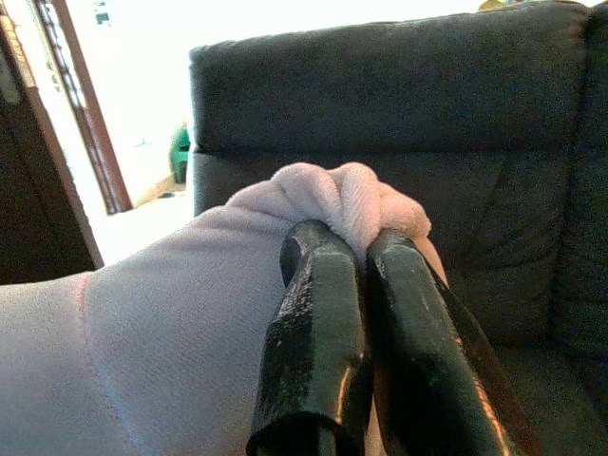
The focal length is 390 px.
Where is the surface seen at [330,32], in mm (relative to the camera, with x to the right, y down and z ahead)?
(37, -303, 615)

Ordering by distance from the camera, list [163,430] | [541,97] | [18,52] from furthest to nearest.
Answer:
[18,52]
[541,97]
[163,430]

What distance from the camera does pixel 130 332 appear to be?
102 mm

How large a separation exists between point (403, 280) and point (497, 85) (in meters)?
0.568

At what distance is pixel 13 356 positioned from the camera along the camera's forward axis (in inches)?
4.18

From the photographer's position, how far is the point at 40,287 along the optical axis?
0.124m

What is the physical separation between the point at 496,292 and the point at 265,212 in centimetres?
57.6

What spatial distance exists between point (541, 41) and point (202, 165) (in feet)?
1.872

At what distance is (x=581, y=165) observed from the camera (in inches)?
21.61

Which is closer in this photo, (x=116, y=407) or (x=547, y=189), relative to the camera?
(x=116, y=407)

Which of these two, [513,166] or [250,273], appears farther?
[513,166]

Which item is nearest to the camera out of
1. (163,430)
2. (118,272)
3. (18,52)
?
(163,430)

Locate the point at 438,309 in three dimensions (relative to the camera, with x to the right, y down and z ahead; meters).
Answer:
(0.021, 0.014, 0.061)

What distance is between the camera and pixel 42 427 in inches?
3.83

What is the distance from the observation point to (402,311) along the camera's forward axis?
6.1 centimetres

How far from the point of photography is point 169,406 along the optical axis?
3.68 inches

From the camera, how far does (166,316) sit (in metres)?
0.103

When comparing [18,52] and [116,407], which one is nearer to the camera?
[116,407]

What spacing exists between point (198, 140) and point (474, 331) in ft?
2.367

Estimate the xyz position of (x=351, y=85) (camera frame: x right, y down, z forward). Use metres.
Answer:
(0.070, -0.211, 0.592)

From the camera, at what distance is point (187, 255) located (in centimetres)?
11.4

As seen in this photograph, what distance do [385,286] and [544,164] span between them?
23.79 inches
